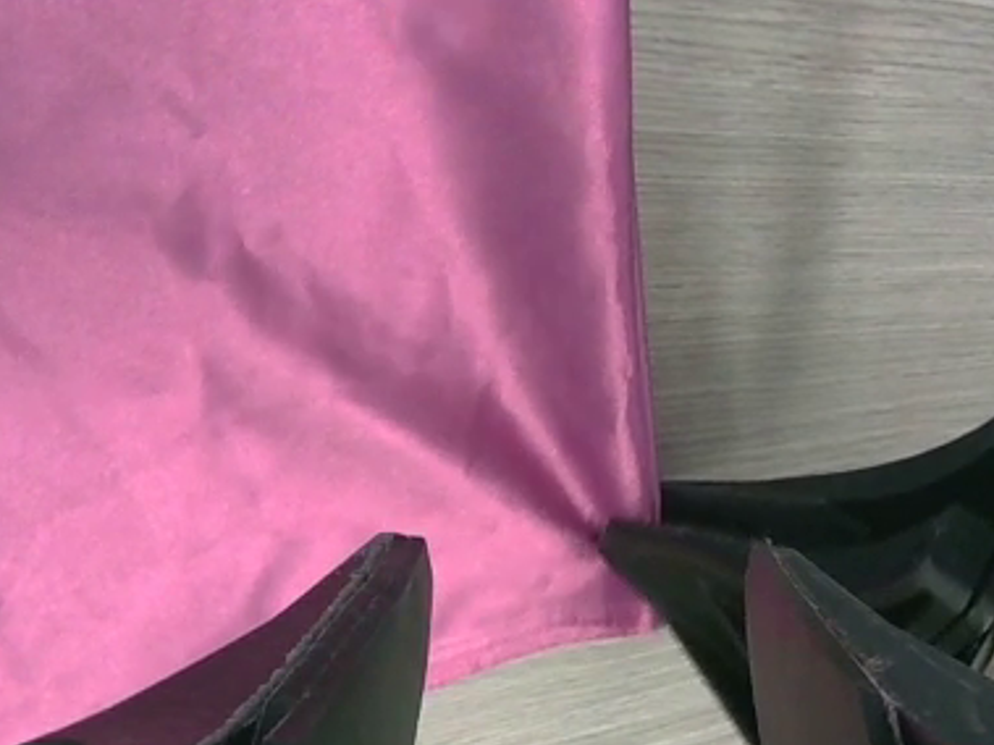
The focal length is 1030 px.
Left or right: where is the fabric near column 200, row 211 relative to the jaws?
[A] left
[B] right
=> [A]
Along the approach direction, how far is the fabric past the fingertips?
[A] 2.7 inches
[B] 1.8 inches
[C] 5.9 inches
[D] 4.0 inches
=> [D]
